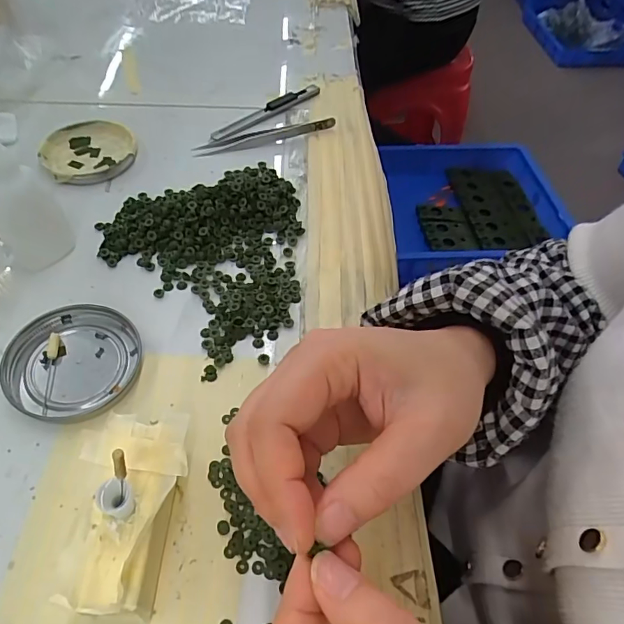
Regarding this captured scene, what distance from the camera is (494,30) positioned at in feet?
4.12

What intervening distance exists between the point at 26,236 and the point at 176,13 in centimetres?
44.6

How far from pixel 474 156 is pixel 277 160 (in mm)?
886

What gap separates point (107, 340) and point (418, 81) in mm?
1217

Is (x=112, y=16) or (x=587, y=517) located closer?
(x=587, y=517)

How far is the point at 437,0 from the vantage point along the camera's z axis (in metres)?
1.10

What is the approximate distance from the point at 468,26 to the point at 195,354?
1206 millimetres

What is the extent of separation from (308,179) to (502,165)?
96.4 cm

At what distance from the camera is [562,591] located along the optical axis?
0.21m

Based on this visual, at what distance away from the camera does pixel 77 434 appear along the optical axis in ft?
0.78

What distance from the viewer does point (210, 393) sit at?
0.26 metres

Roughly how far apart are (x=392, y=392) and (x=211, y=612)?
12.8 cm

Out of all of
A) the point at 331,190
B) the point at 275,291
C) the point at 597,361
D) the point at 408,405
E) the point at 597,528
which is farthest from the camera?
the point at 331,190

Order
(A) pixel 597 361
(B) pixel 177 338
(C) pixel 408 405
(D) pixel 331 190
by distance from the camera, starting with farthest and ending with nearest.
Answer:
1. (D) pixel 331 190
2. (B) pixel 177 338
3. (A) pixel 597 361
4. (C) pixel 408 405

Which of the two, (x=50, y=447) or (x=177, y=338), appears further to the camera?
(x=177, y=338)

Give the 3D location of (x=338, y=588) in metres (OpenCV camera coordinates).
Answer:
(0.008, 0.088, 0.144)

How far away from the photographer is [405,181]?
3.793ft

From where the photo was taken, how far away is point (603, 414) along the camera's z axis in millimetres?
229

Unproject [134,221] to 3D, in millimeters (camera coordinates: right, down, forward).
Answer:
(-135, -67, 340)

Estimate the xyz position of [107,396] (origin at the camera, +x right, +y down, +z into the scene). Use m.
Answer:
(-0.119, 0.049, 0.253)

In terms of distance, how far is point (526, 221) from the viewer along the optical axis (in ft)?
3.62

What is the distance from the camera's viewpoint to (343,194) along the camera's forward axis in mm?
382

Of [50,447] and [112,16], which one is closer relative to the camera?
[50,447]
